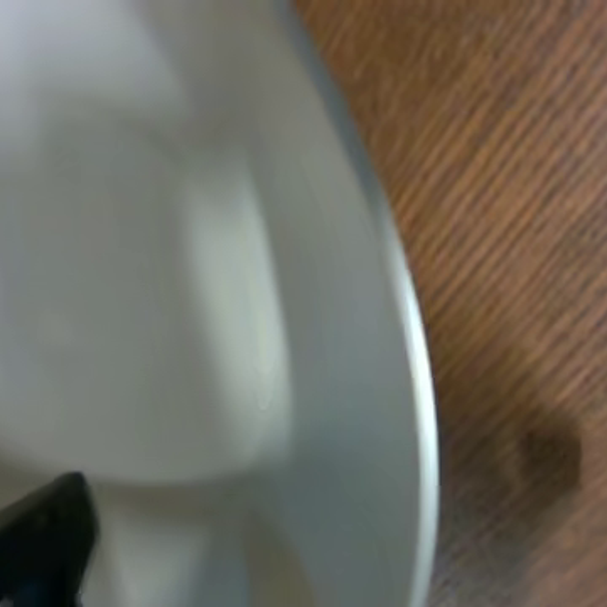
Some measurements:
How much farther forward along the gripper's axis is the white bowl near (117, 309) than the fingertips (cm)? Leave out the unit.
4.8

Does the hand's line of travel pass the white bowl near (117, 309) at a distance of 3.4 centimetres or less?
nope

